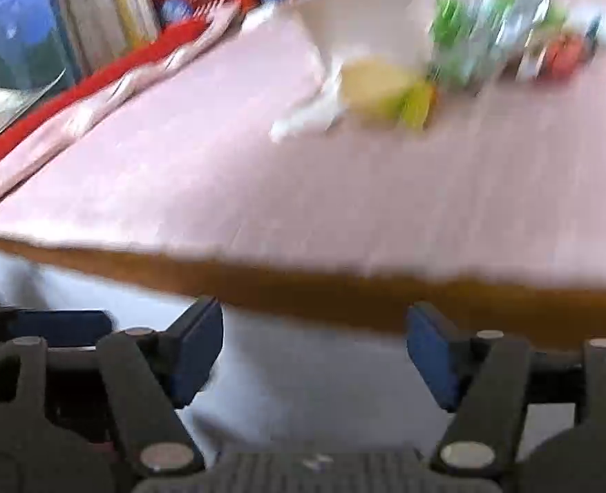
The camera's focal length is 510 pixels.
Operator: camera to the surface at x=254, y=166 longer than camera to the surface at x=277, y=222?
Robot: yes
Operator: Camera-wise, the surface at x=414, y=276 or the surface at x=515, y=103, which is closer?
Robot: surface at x=414, y=276
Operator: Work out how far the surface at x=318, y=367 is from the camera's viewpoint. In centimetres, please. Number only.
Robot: 38.7
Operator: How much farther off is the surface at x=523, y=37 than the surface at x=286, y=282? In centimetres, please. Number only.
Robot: 4.0
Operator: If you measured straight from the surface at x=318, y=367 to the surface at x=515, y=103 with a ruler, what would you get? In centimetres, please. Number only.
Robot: 23.7
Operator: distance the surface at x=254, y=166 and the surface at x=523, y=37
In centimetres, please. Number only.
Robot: 20.5
